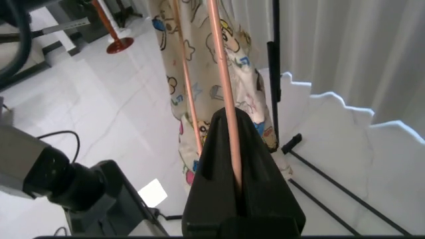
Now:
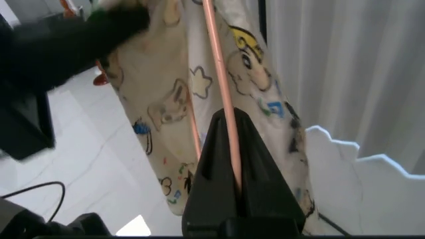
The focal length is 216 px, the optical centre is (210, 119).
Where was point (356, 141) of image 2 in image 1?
[372, 107]
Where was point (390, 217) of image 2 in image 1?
[397, 181]
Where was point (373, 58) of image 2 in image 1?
[399, 15]
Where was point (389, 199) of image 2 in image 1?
[399, 164]
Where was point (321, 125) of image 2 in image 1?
[335, 92]
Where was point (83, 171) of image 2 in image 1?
[101, 135]
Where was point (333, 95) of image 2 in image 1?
[351, 58]
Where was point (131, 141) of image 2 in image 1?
[146, 107]
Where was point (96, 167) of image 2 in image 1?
[113, 131]
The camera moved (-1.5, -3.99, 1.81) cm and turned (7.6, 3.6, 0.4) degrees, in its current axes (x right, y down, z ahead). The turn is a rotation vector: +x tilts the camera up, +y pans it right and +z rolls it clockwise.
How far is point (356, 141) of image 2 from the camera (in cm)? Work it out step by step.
Match in image 1: (372, 107)
Lens distortion: small
Without the rotation = (372, 107) rotated by (-7.6, -3.6, -0.4) degrees = (352, 135)
Parallax in y = 135 - 141 = -6 px, too small to triangulate
Estimated depth ≈ 130.7 cm
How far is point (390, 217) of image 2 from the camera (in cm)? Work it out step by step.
Match in image 1: (397, 181)
Lens distortion: too large to triangulate
Estimated depth ≈ 102.6 cm
